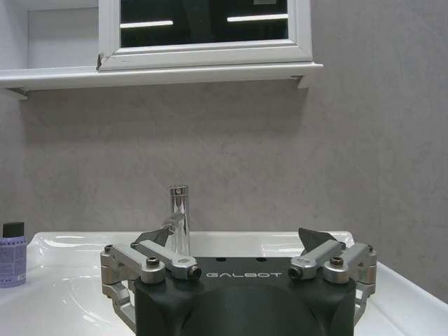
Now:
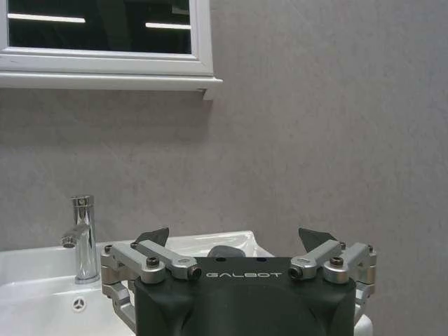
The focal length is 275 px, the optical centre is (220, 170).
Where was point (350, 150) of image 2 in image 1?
out of view
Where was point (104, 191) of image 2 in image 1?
[197, 182]
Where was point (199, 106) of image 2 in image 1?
[293, 96]
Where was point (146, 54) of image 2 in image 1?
[241, 43]
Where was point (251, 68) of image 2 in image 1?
[353, 49]
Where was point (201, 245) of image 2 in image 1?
[293, 242]
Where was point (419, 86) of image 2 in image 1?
out of view
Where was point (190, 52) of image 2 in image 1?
[287, 36]
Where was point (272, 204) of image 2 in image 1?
[374, 203]
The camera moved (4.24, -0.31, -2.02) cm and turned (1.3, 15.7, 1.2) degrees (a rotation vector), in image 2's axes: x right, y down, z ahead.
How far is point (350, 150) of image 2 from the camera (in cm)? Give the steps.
In image 1: out of view, so can't triangulate
Estimated depth ≈ 82.8 cm
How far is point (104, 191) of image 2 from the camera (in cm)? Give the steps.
In image 1: (197, 182)
Lens distortion: small
With the camera's turn undone = (197, 182) rotated by (-1.3, -15.7, -1.2) degrees = (118, 191)
Disparity in x = 118 - 104 = 14 px
Pixels from centre = 118 - 220 = -102 px
Depth = (focal length · move right - pixels from centre · move ahead) / disparity = (275 · 4.24 - (-102) · (-2.02)) / 14 = (1166 - 206.04) / 14 = 959.96 / 14 = 68.6 cm
